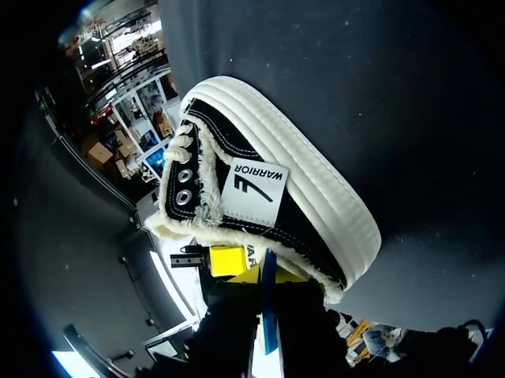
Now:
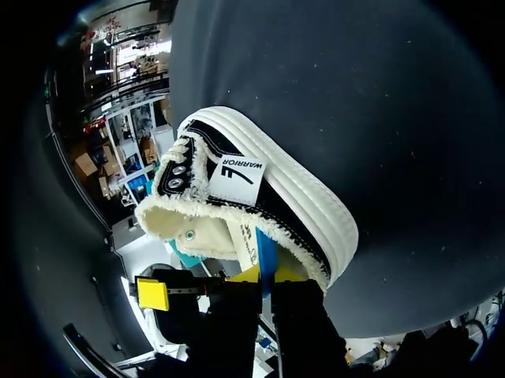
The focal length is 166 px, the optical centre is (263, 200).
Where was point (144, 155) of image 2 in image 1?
[159, 129]
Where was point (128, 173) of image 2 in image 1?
[145, 150]
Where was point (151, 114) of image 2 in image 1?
[159, 90]
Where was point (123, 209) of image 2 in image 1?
[145, 185]
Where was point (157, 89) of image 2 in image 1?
[161, 65]
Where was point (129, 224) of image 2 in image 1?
[152, 199]
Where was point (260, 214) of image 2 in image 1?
[281, 241]
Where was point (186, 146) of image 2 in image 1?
[190, 135]
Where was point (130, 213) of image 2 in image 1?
[153, 187]
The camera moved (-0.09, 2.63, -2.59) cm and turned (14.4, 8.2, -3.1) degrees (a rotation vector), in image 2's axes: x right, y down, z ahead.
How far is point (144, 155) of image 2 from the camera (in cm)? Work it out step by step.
Match in image 1: (159, 129)
Lens distortion: too large to triangulate
Depth ~ 224.2 cm
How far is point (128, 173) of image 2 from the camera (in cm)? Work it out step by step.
Match in image 1: (145, 150)
Lens distortion: too large to triangulate
Depth ~ 216.4 cm
